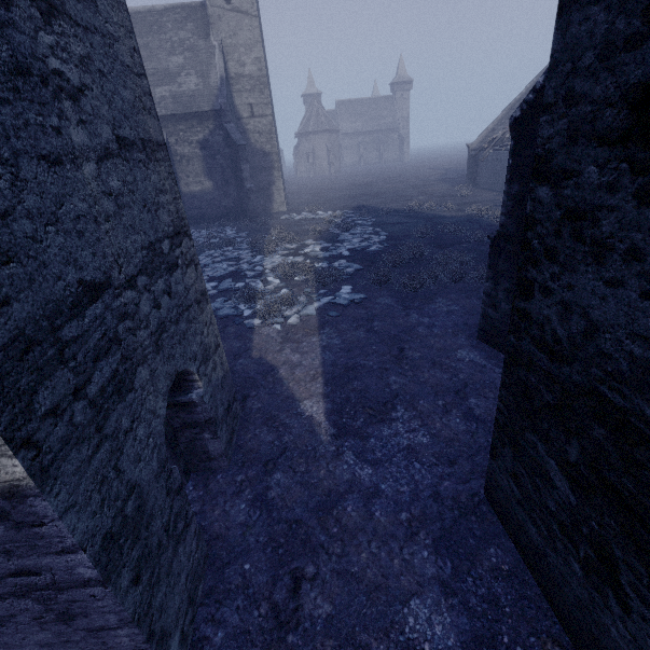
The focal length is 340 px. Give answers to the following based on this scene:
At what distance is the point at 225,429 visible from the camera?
16.5 ft

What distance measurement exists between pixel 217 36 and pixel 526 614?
2966 cm

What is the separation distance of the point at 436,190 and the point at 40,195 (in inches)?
1238

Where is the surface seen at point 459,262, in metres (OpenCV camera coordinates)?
(4.53, -2.10, 11.52)

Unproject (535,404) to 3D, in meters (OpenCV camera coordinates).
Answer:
(1.79, 0.68, 2.91)

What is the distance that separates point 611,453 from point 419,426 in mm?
3236

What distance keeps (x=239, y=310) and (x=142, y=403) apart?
282 inches

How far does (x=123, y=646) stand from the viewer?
2570 millimetres

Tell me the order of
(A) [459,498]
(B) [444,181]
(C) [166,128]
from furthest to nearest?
(B) [444,181], (C) [166,128], (A) [459,498]

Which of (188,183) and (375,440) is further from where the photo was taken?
(188,183)

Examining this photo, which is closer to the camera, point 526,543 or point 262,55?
point 526,543

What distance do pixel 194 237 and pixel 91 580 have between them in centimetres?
1914

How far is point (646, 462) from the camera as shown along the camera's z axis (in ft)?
6.34

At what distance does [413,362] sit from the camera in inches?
269

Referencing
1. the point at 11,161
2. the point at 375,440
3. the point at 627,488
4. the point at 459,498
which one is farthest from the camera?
the point at 375,440

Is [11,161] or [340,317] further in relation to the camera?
[340,317]

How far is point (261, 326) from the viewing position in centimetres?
903

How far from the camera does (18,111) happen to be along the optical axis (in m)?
1.97

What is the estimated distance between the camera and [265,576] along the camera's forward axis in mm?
3641

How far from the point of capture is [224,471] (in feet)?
16.1

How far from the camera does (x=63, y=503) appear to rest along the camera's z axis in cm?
195

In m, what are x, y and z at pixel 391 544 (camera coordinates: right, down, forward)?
(0.73, 2.41, 3.78)

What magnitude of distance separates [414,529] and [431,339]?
4.39 meters
